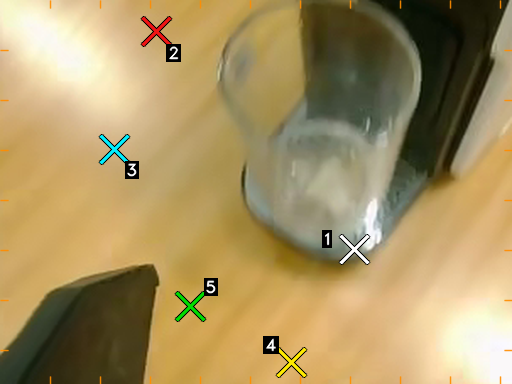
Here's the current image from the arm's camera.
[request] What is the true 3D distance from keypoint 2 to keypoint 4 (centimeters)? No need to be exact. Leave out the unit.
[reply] 23
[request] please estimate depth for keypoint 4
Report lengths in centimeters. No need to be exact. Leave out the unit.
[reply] 24
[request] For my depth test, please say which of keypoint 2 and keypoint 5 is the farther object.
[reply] keypoint 2
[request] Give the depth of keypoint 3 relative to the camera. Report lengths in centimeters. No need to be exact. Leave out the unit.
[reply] 32
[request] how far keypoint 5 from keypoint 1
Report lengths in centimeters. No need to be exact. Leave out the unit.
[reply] 9
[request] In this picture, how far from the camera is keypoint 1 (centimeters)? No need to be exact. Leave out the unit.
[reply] 24
